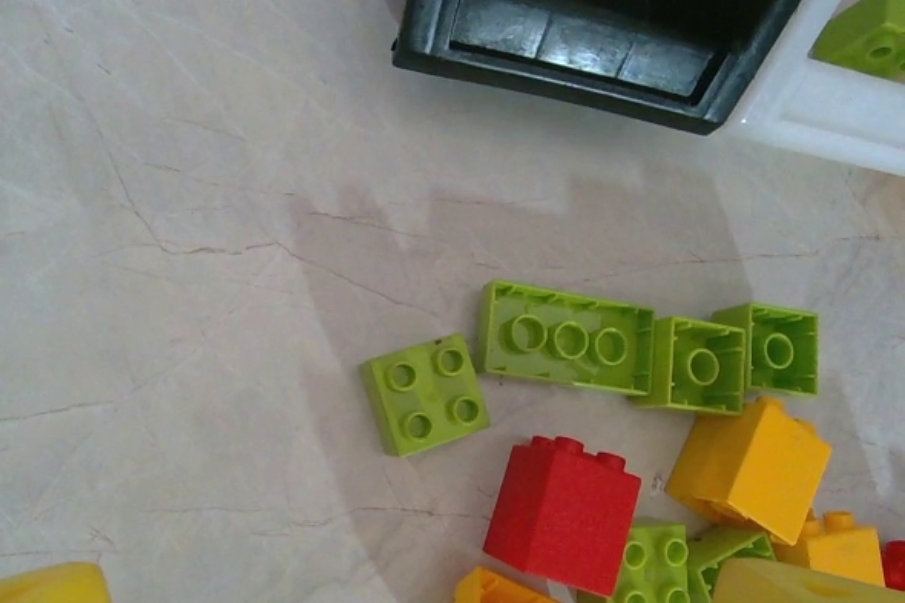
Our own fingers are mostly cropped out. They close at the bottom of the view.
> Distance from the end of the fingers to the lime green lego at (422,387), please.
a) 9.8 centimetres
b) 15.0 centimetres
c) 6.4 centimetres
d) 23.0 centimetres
a
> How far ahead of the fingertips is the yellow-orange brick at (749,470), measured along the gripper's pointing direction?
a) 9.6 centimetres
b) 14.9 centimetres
a
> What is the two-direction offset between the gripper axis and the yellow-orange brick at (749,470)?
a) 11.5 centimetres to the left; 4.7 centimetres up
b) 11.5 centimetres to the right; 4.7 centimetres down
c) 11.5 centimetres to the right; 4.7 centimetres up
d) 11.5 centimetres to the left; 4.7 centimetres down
b
